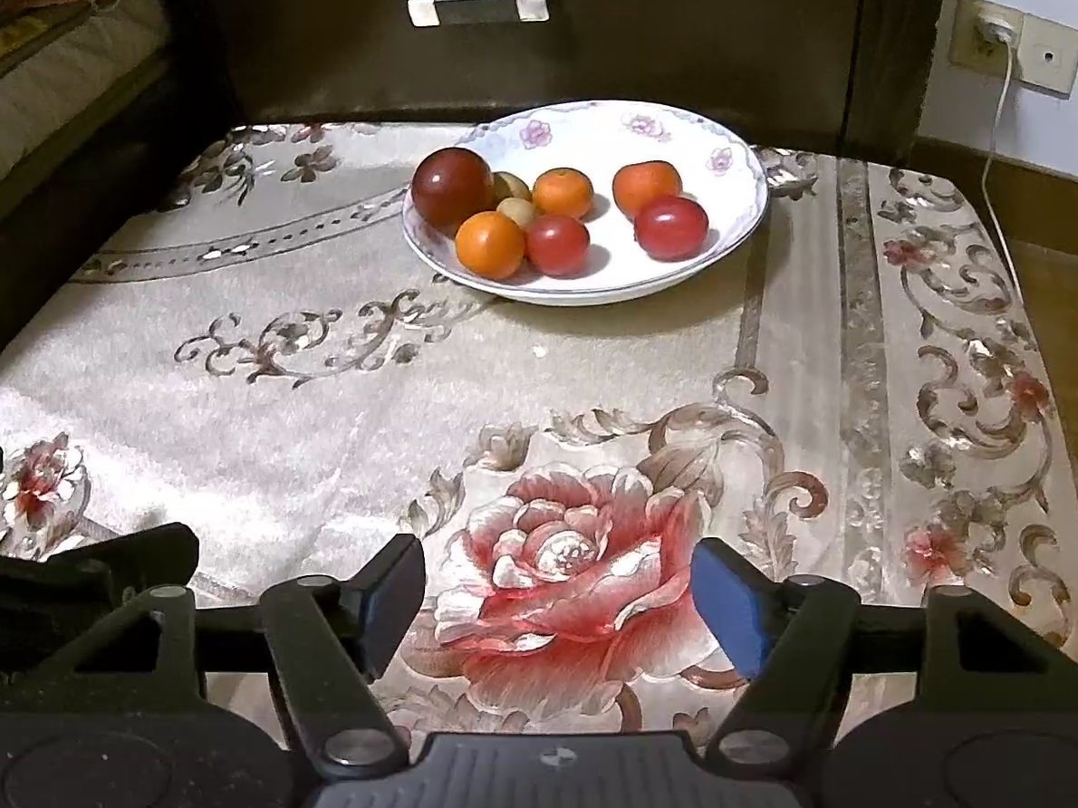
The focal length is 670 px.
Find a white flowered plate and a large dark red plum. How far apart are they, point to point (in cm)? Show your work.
White flowered plate: at (726, 160), depth ≈ 33.0 cm
Large dark red plum: at (454, 187), depth ≈ 30.1 cm
Difference in the image plane ≈ 13.9 cm
Depth difference = 33.0 - 30.1 = 2.9 cm
Straight-line distance = sqrt(difference in the image plane^2 + depth difference^2) = sqrt(13.9^2 + 2.9^2) = 14.2 cm
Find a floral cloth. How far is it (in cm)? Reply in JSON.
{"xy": [341, 418], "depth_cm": 27.2}
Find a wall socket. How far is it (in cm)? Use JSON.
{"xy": [1015, 43], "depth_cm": 56.2}
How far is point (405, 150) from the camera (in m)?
0.415
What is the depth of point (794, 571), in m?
0.205
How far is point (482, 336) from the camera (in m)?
0.297
